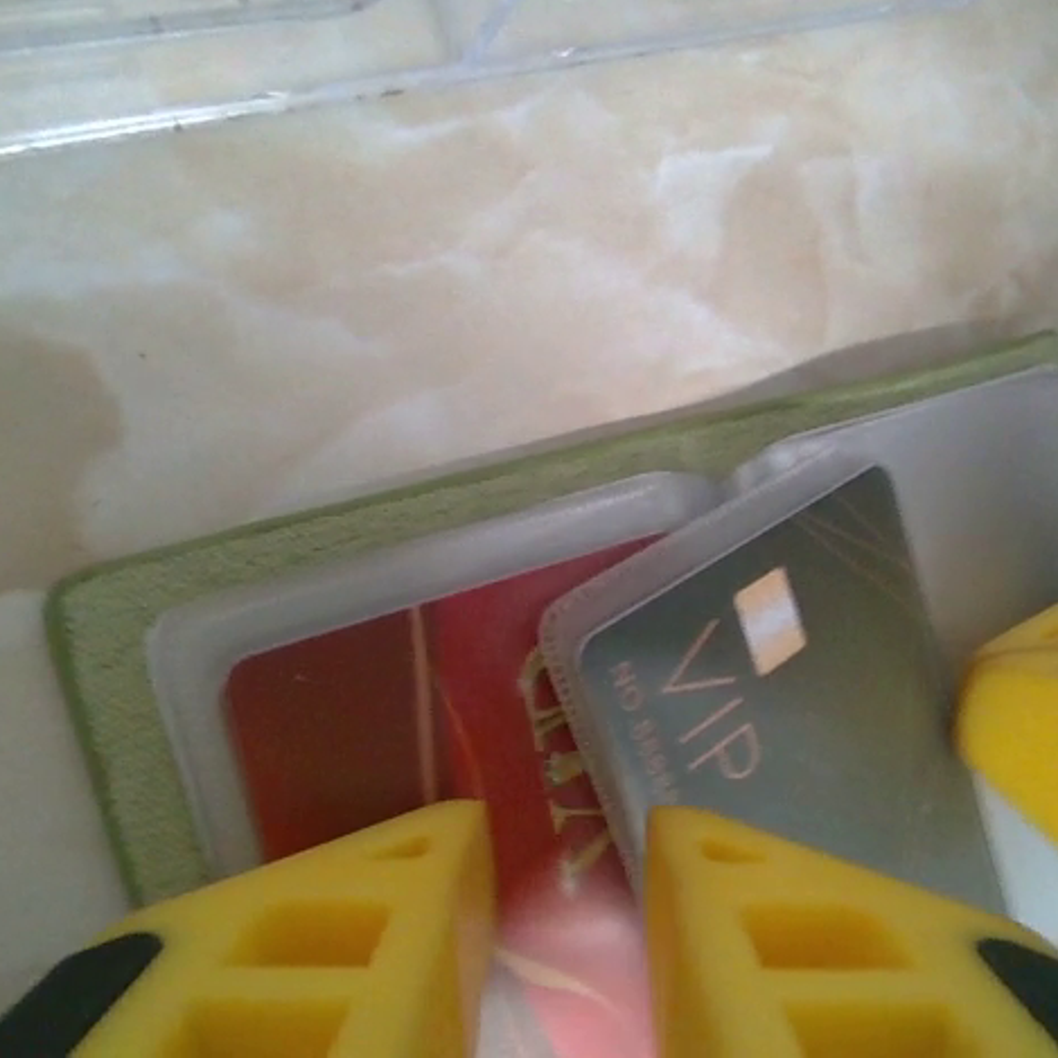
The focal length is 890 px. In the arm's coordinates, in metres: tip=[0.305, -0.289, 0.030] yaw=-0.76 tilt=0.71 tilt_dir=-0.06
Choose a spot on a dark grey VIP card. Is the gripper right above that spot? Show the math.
Dark grey VIP card: at (768, 691)
Going straight down, the gripper lands at: (549, 839)
Error right in the picture ~ 0.024 m
Error up in the picture ~ 0.015 m
Picture right, in the arm's axes = (cos(yaw), sin(yaw)) = (cos(-0.76), sin(-0.76)) = (0.725, -0.689)
Picture up, in the arm's axes = (-sin(yaw), cos(yaw)) = (0.689, 0.725)
Move = error right * picture right + error up * picture up = 0.024 * (0.725, -0.689) + 0.015 * (0.689, 0.725) = (0.028, -0.006) m
Goal = tip + move = (0.305, -0.289) + (0.028, -0.006) = (0.333, -0.295) m
Distance to move = sqrt(0.028**2 + (-0.006)**2) = 0.029 m
Lined up (within 0.02 m)? 0.029 >= 0.02, so no
